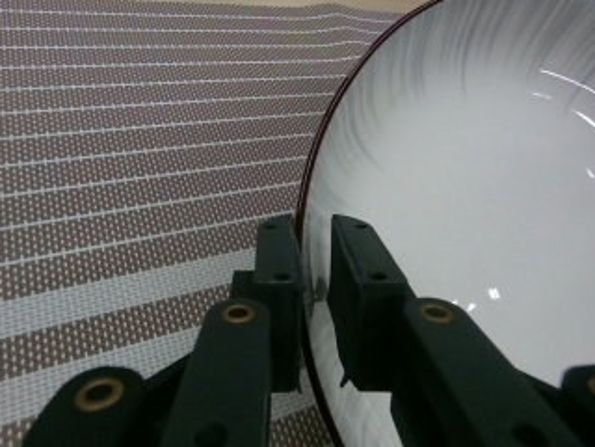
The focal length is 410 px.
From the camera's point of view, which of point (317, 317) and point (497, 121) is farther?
point (497, 121)

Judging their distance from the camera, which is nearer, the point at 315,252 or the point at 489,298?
the point at 315,252

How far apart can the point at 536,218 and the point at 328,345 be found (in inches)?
4.92

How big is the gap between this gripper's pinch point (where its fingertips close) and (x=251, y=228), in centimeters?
5.1

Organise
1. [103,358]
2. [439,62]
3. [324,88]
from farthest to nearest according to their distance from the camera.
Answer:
[324,88]
[439,62]
[103,358]

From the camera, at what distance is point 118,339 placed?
123mm

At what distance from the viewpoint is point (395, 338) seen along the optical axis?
75 millimetres

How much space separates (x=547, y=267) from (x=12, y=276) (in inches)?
7.93

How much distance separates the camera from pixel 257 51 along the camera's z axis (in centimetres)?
22.1

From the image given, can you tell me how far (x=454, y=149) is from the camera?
0.533 ft

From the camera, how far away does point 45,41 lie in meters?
0.178

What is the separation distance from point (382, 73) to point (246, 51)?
0.371ft

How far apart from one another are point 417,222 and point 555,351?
0.074 m

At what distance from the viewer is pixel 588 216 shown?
0.176 m

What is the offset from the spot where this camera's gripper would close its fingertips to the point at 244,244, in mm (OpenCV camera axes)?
(-25, 1, 41)

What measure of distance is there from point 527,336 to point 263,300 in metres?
0.134

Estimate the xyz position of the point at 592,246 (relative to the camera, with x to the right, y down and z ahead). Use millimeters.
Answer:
(124, 10, 175)

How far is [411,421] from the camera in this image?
0.067 metres

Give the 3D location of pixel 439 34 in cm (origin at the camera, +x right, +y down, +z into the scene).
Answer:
(4.7, -6.2, 13.5)

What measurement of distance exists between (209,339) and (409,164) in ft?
0.372

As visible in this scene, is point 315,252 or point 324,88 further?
point 324,88

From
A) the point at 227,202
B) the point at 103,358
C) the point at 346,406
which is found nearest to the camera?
the point at 346,406

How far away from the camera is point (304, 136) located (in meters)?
0.196

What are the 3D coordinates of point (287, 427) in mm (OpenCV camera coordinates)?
(-3, 63, 125)

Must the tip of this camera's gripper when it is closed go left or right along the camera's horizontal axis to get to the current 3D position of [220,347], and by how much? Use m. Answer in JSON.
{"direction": "left", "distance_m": 0.017}

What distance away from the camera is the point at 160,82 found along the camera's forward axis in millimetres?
186

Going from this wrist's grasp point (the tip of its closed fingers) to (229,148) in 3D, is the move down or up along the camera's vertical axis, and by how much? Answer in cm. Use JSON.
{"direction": "up", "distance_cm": 4.1}
